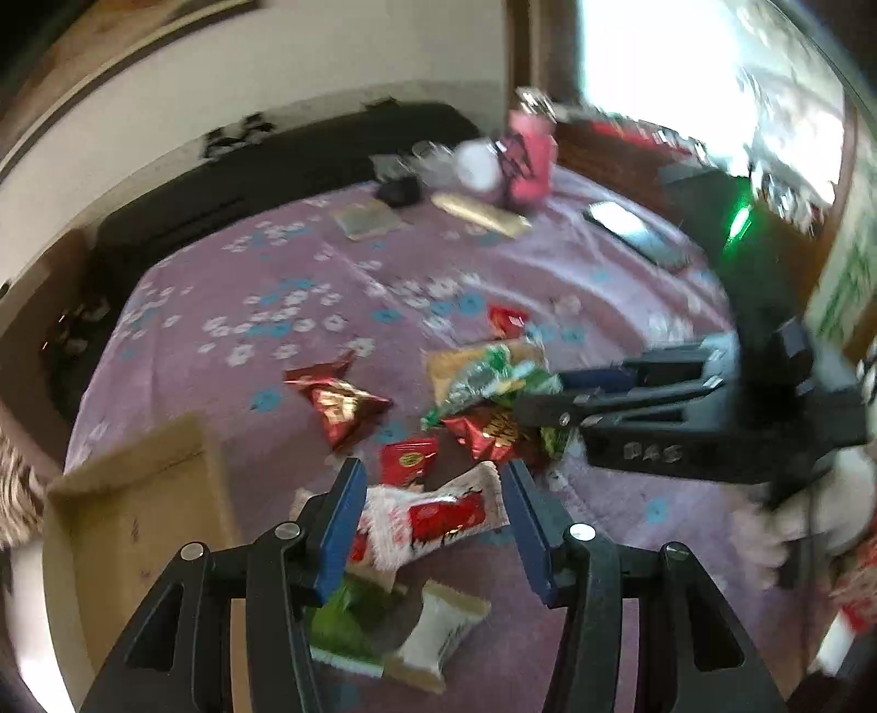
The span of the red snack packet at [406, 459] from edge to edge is 30 millimetres.
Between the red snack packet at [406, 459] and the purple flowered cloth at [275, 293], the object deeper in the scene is the purple flowered cloth.
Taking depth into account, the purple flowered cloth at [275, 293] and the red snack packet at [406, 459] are 259 millimetres apart.
